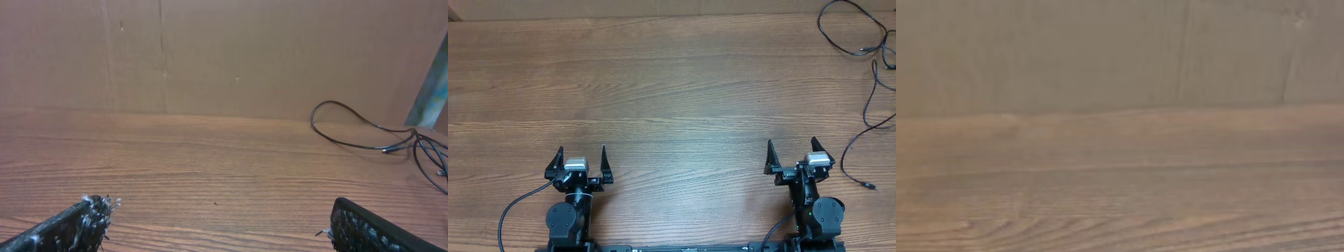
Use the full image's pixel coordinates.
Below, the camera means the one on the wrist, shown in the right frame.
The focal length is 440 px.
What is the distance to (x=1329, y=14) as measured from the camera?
62.3 cm

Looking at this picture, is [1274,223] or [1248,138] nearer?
[1274,223]

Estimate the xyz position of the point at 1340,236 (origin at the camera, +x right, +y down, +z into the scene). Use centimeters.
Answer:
(18.3, 9.4, 39.3)

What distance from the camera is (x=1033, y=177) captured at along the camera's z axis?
0.458m

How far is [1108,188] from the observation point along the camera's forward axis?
17.52 inches

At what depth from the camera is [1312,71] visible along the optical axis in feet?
2.141

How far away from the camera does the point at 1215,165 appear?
0.496m

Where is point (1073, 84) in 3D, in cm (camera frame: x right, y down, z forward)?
(-6.6, -5.6, 61.4)

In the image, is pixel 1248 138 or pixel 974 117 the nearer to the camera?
pixel 1248 138

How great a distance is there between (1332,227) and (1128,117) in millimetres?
287

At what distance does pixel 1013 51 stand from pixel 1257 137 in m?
0.328

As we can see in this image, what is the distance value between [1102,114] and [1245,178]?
224 mm

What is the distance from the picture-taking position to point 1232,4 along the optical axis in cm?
60.0

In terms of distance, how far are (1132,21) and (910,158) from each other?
331 millimetres

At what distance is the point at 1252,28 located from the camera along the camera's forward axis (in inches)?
24.29

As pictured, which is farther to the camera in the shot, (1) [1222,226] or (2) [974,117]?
(2) [974,117]

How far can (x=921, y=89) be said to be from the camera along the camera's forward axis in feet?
1.925

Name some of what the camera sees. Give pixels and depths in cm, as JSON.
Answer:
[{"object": "plain tan panel wall", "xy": [1017, 22], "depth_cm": 57.0}]
